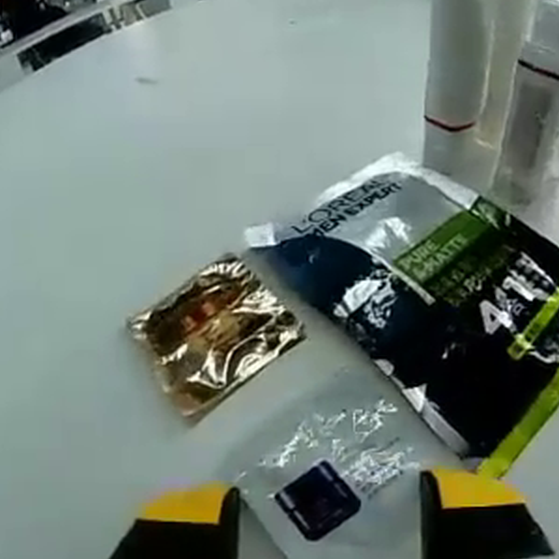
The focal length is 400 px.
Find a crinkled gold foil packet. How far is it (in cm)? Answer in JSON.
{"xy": [221, 326], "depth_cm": 16.9}
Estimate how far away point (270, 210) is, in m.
0.215
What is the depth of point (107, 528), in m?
0.116
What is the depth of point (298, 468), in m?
0.131
